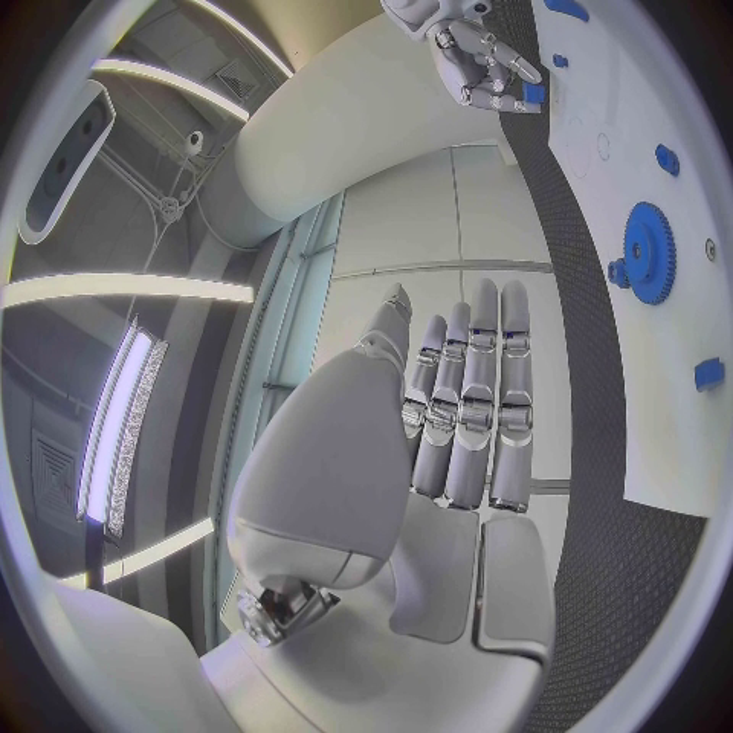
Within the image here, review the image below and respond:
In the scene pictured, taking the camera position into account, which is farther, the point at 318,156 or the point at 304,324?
the point at 304,324

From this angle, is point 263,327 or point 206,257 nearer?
point 206,257

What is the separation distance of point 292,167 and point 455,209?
1.043 metres

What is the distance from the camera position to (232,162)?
91.5cm

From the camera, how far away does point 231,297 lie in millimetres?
1341

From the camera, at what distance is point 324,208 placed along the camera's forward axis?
2.201 metres

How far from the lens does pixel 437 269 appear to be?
985 millimetres

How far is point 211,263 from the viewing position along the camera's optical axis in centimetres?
142.0

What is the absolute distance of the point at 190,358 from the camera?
1371 mm

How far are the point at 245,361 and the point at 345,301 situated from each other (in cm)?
110.6

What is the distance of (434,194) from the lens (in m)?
1.077

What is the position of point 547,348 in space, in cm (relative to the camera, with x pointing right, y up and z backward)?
(75.4, 7.0, -68.7)

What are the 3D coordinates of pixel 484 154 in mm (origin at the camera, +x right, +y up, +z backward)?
(767, 1146, -968)

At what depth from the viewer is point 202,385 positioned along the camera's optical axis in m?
1.471

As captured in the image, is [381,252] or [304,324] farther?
[304,324]

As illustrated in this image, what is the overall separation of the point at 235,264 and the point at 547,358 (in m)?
2.394

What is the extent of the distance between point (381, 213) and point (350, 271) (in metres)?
0.395
